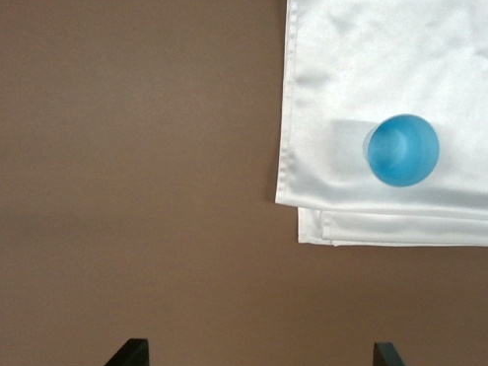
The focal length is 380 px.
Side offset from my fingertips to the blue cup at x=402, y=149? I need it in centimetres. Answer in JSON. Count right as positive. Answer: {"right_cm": 15.1}
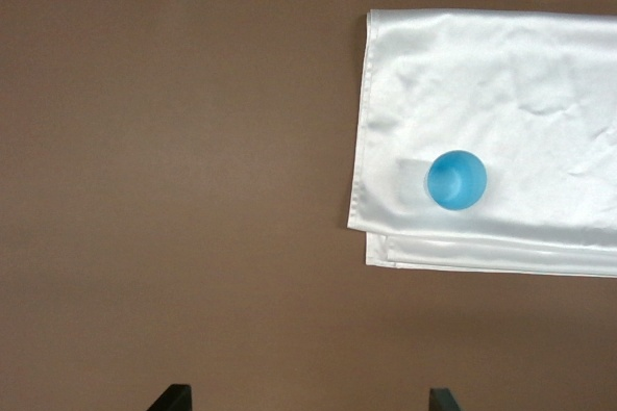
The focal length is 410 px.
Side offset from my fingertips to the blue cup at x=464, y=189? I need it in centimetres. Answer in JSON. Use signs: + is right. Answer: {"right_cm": 17.5}
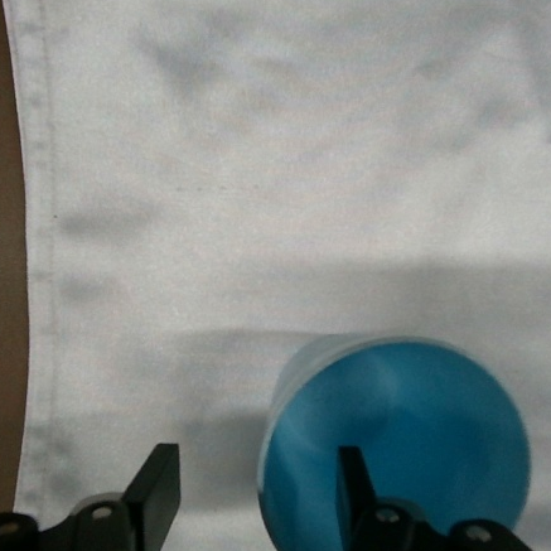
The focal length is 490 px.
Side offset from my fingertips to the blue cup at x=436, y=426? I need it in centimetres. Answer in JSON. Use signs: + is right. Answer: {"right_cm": 6.5}
